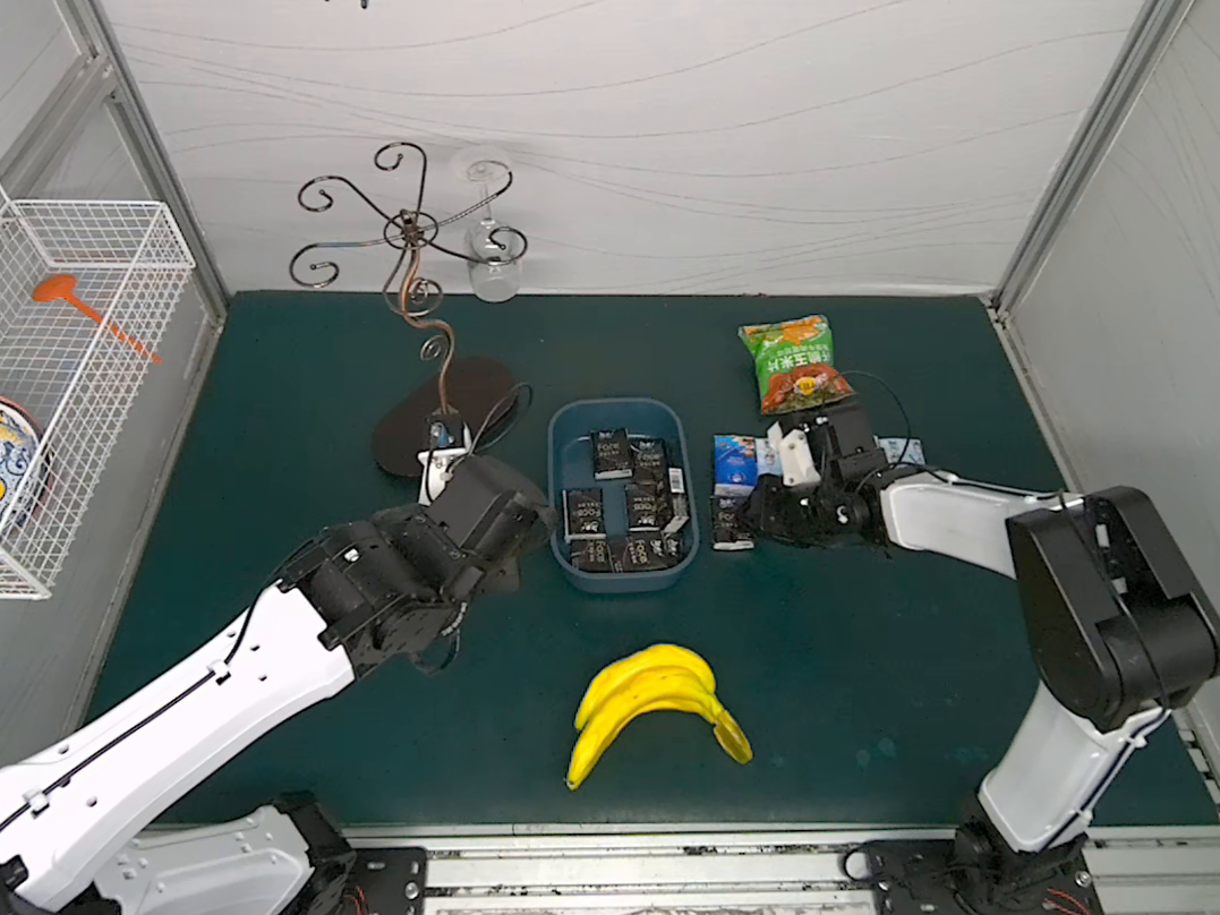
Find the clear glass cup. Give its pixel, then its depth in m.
(494, 276), 1.014 m
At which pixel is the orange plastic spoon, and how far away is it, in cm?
(60, 285), 81.1 cm
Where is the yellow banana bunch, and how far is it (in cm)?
(663, 675), 82.1 cm
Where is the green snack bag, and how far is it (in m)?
(794, 361), 1.100 m
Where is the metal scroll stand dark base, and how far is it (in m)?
(466, 405), 1.089 m
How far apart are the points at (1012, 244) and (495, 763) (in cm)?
100.4
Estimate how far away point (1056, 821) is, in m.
0.61
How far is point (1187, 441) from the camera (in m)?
0.79
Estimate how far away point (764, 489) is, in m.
0.89
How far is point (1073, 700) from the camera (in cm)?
51.4
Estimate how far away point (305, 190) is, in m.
0.88
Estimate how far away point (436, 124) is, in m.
1.06
